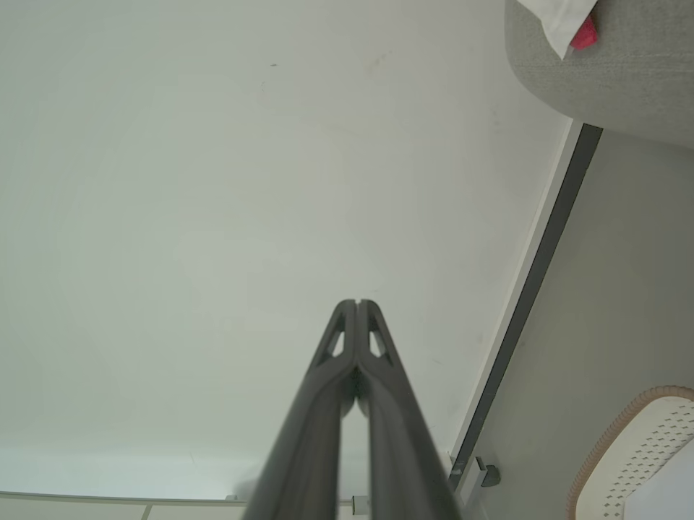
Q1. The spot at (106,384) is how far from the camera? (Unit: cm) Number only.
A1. 88.3

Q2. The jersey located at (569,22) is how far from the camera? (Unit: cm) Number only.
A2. 22.6

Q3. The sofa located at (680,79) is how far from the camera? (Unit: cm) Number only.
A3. 18.6

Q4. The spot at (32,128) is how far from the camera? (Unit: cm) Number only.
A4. 61.6

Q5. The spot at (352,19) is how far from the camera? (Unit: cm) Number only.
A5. 56.6

